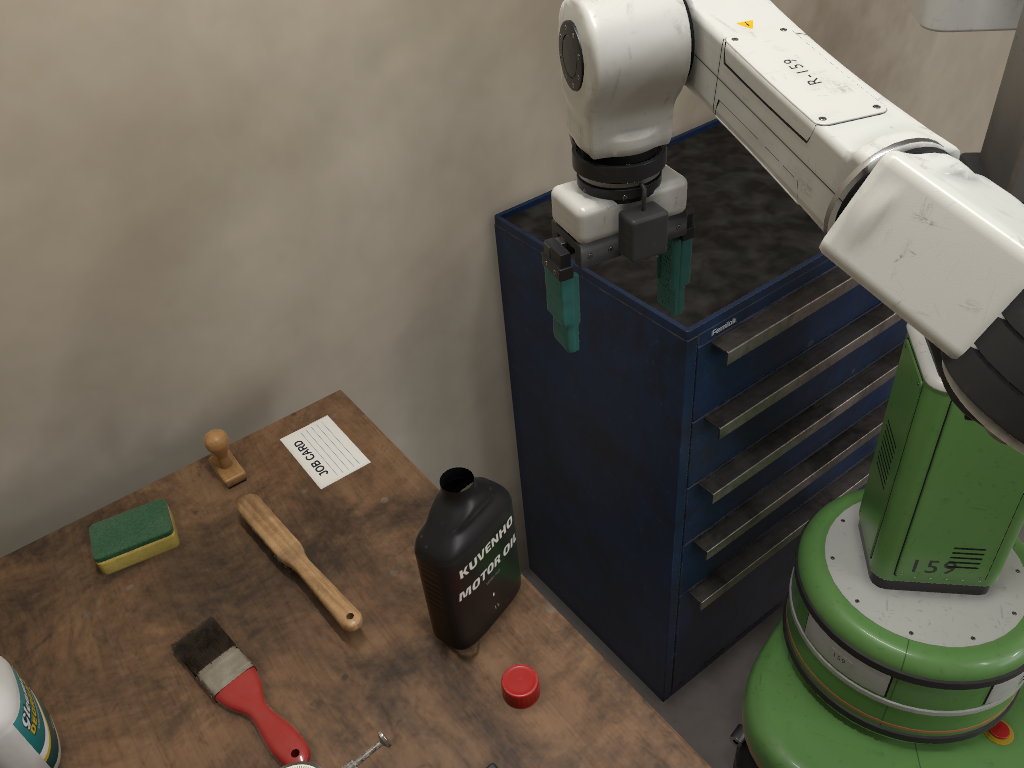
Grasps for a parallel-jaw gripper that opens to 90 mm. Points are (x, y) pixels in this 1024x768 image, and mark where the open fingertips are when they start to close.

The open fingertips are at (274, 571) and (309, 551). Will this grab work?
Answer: Yes

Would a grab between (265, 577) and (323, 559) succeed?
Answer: Yes

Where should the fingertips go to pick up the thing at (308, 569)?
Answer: [[282, 582], [317, 559]]

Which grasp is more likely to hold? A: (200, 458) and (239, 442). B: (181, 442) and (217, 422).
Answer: A

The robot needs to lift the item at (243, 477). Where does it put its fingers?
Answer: [[201, 459], [237, 441]]

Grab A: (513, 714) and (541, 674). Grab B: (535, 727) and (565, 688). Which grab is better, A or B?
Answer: A

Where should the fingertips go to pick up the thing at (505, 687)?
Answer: [[492, 694], [549, 685]]

